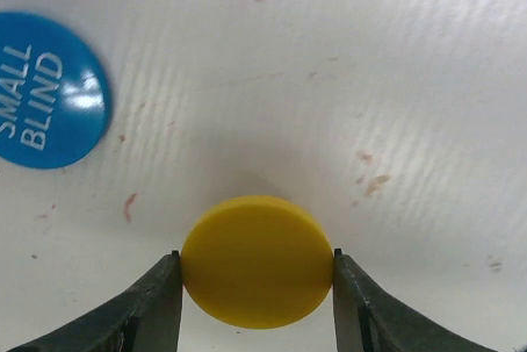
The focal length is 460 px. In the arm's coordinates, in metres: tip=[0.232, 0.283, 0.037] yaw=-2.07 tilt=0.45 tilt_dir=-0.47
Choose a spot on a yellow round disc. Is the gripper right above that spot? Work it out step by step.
Yellow round disc: at (258, 260)
Where the gripper would land: (259, 267)
Error right in the image ≈ 0.000 m
Error up in the image ≈ 0.004 m
Image right, in the arm's axes = (cos(yaw), sin(yaw)) = (cos(-2.07), sin(-2.07)) = (-0.479, -0.878)
Image up, in the arm's axes = (-sin(yaw), cos(yaw)) = (0.878, -0.479)
Move = error right · image right + error up · image up = 0.000 · (-0.479, -0.878) + 0.004 · (0.878, -0.479) = (0.004, -0.002) m
Target = tip + move = (0.232, 0.283) + (0.004, -0.002) = (0.236, 0.281) m
Distance to move = √(0.004² + (-0.002)²) = 0.004 m
Lined up (within 0.02 m)? 0.004 < 0.02, so yes
